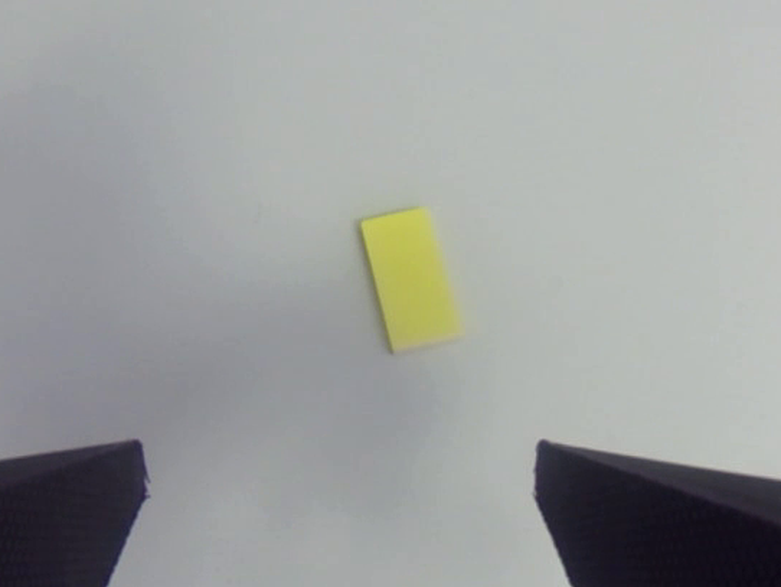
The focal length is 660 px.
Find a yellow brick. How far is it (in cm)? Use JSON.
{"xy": [411, 279], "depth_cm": 19.4}
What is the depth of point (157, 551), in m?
0.177
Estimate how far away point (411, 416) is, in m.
0.186
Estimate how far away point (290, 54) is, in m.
0.232
